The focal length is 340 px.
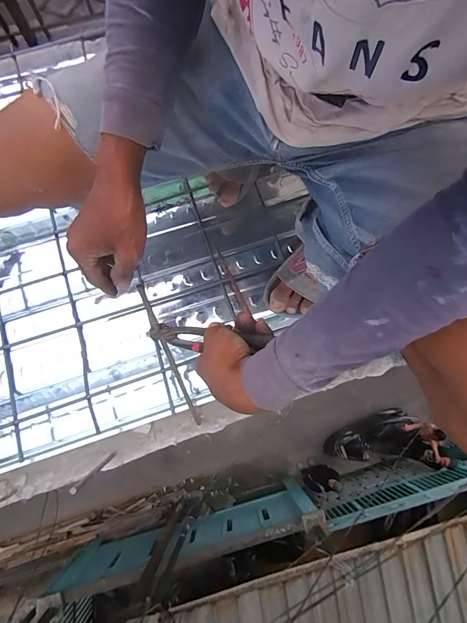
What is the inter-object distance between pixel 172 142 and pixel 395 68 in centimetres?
29.5

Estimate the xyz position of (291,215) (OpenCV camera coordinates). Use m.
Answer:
(0.126, -0.210, 0.732)

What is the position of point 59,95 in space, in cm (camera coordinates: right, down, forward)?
(-20.9, -25.9, 40.3)

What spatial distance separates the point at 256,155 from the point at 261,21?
18.8 cm

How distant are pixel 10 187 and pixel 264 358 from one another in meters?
0.400

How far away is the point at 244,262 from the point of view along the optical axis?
0.654 meters

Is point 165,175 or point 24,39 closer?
point 165,175

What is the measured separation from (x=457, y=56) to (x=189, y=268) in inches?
19.71

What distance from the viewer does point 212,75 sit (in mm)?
398

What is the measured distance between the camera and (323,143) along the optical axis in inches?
14.89

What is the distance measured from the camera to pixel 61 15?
6.461ft

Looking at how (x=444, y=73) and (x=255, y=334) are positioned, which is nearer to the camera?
(x=444, y=73)

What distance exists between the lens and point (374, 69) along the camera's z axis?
23.8 cm

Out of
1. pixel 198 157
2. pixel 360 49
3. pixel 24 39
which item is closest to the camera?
pixel 360 49

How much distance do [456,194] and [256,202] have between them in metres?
0.547

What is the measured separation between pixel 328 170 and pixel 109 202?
0.263 m

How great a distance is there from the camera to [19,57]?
2.578ft

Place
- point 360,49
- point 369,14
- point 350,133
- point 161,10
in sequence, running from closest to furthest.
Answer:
1. point 369,14
2. point 360,49
3. point 161,10
4. point 350,133

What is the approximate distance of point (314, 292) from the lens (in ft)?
2.001

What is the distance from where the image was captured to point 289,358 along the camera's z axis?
27.4 cm

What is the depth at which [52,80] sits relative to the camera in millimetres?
407

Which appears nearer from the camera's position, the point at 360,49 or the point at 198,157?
the point at 360,49

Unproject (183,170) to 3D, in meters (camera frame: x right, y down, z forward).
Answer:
(-0.073, -0.207, 0.495)
